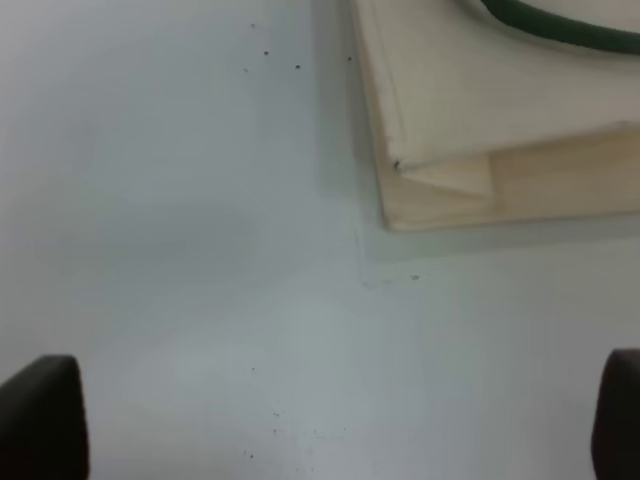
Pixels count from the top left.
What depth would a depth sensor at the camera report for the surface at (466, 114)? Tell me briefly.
39.4 centimeters from the camera.
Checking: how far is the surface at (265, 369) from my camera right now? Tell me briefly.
36.8 centimeters.
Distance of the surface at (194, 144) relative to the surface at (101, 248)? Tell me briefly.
I get 8.3 centimeters.
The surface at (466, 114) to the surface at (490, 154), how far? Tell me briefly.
roughly 2.5 centimeters
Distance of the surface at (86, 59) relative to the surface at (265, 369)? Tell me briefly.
About 23.7 centimeters.
